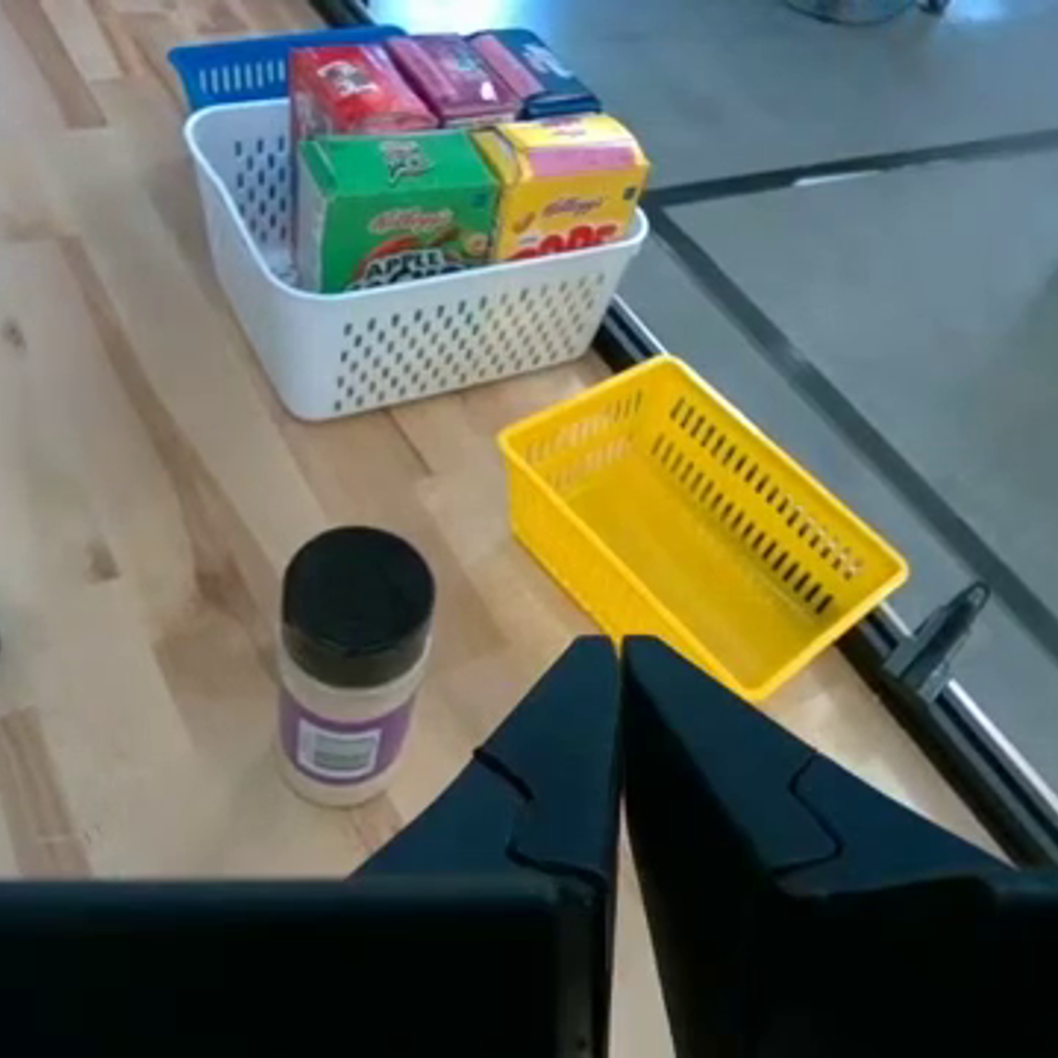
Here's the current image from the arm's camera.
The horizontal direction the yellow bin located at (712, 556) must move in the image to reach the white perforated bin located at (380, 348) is left.
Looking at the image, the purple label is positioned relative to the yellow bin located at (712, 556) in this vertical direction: down.
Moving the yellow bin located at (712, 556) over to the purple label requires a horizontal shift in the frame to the left.
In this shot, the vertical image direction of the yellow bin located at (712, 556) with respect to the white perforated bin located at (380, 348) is down.
